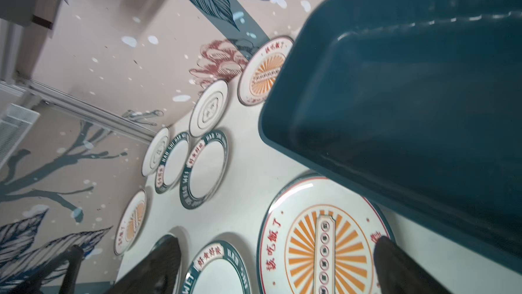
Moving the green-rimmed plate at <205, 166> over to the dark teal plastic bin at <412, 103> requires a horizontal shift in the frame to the right.
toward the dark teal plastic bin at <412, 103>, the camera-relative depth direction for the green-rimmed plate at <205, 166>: closer
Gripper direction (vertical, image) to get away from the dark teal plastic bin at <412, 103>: down.
